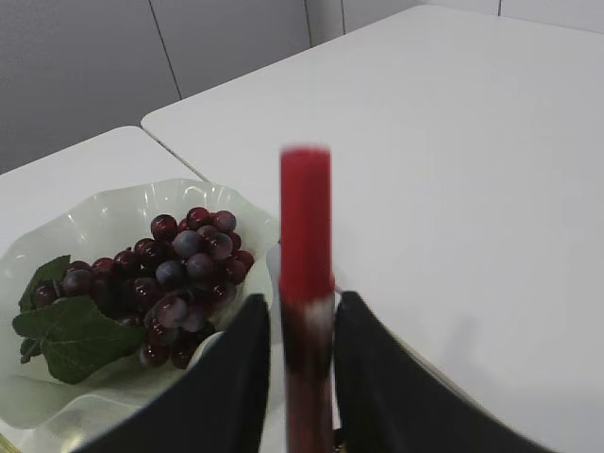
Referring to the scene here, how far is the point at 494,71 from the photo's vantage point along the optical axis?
63.8 centimetres

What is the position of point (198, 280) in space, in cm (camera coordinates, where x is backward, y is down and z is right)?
(-31.4, 4.9, -7.1)

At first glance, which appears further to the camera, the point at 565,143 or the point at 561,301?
the point at 565,143

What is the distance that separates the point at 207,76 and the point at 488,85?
74.1cm

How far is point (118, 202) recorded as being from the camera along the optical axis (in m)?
0.413

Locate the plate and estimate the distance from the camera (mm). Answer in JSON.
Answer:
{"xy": [114, 397], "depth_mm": 252}

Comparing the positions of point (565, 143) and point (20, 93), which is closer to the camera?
point (565, 143)

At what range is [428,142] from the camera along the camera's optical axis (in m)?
0.516

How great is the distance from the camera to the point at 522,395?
27.5cm

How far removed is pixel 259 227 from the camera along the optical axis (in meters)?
0.367

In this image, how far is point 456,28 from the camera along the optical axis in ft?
2.596

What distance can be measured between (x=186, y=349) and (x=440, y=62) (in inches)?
22.19

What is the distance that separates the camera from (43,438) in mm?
291

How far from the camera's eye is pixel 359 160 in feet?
1.659

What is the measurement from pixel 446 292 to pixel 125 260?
0.236 meters

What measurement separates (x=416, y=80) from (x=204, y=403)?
2.090 feet

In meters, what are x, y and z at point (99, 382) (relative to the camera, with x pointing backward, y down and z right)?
(-0.320, 0.119, -0.140)

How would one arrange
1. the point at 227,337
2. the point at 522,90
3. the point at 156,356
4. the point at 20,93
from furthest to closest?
the point at 20,93, the point at 522,90, the point at 156,356, the point at 227,337
